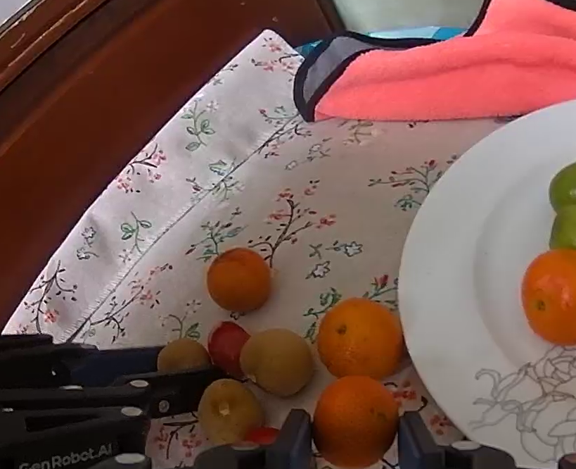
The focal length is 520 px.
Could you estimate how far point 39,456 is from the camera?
12.9 centimetres

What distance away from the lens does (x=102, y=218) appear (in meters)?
0.36

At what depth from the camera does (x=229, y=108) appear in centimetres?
39.4

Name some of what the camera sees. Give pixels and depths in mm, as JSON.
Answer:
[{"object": "small orange", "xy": [356, 419], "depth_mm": 128}]

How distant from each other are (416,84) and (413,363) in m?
0.18

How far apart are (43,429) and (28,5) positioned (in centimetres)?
33.2

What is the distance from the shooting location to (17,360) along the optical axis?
0.671ft

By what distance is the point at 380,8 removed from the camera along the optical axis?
0.44m

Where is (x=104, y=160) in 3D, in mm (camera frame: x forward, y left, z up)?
(374, 137, 57)

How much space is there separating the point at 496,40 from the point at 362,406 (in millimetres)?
232

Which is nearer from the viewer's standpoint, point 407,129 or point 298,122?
point 407,129

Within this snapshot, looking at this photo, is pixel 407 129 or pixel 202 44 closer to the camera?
pixel 407 129

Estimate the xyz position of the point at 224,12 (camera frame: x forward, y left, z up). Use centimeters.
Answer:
(40.6, 5.6, 18.4)

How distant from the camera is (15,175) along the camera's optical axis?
0.34m

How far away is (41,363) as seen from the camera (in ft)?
0.70

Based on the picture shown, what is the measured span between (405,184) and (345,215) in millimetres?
37

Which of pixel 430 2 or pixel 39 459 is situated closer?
pixel 39 459

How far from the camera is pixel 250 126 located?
0.39m
